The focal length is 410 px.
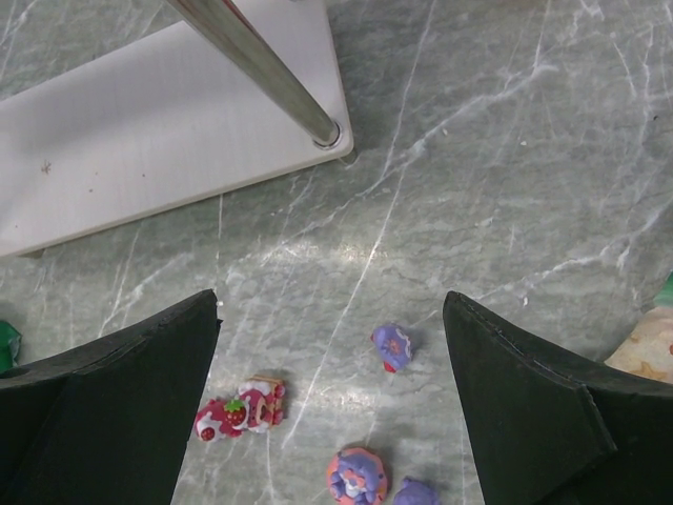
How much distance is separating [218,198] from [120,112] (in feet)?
0.470

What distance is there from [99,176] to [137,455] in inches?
18.11

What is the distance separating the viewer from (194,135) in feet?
1.427

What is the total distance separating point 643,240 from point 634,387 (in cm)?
37.6

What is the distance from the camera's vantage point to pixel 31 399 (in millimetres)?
63

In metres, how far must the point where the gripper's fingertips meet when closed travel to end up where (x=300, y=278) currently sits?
0.311

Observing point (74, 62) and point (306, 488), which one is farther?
point (74, 62)

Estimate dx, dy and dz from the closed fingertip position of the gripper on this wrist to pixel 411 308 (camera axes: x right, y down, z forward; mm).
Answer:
(74, 41, 271)

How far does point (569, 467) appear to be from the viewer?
6.7cm

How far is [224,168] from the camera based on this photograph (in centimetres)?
42.1

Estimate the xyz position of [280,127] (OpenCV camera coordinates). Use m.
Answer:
(-0.063, -0.120, 0.406)

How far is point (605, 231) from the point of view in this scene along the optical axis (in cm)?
37.5

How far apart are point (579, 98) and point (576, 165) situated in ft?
0.215

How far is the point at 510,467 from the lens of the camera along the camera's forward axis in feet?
0.293

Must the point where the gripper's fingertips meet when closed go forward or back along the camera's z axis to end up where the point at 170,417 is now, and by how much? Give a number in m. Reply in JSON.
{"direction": "back", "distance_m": 0.039}

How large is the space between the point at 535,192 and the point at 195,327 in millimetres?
362

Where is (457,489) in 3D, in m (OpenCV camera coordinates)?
(0.109, 0.230, 0.394)

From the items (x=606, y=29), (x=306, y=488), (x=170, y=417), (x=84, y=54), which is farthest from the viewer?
(x=84, y=54)

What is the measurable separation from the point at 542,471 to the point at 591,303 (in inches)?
13.89

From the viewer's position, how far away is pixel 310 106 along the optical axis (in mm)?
318

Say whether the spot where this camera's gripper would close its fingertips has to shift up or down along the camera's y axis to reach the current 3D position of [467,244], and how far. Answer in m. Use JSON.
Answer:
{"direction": "up", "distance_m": 0.024}

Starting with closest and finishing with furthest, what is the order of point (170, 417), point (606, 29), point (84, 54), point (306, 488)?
point (170, 417), point (606, 29), point (306, 488), point (84, 54)

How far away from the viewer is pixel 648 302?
362 mm

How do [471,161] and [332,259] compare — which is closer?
[471,161]

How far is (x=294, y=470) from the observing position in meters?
0.442

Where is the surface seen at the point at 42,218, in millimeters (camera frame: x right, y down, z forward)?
(-360, -38, 488)
